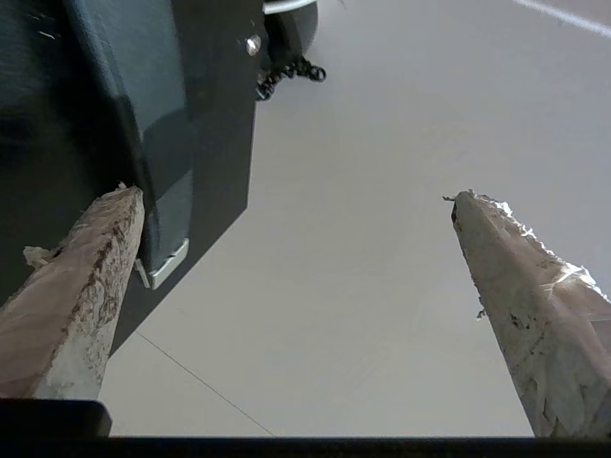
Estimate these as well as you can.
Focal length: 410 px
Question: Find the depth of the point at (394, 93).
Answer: Maybe 47.5 cm.

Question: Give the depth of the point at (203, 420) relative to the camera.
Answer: Looks like 50.6 cm.

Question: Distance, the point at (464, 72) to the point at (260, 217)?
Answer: The distance is about 27.7 cm.

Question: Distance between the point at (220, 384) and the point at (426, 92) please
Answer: About 42.1 cm.

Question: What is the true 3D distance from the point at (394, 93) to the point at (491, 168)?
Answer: Best guess: 13.2 cm.

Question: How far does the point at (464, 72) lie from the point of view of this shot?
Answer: About 46.1 cm.

